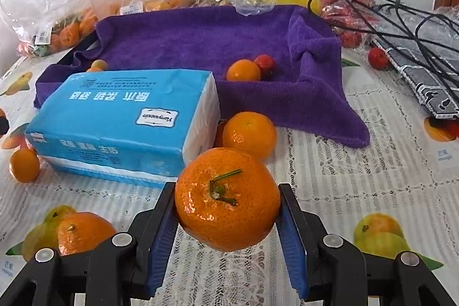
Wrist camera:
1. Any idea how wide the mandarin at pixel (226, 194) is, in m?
Maybe 0.041 m.
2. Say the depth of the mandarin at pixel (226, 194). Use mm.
Its depth is about 93 mm.
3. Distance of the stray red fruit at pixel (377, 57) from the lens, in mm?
The stray red fruit at pixel (377, 57) sits about 284 mm away.
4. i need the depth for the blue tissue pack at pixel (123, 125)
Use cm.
Maybe 16.9 cm.
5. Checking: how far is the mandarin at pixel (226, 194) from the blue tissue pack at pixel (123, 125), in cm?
Roughly 10.5 cm.
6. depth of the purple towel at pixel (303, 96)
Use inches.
Estimated at 8.4 in.
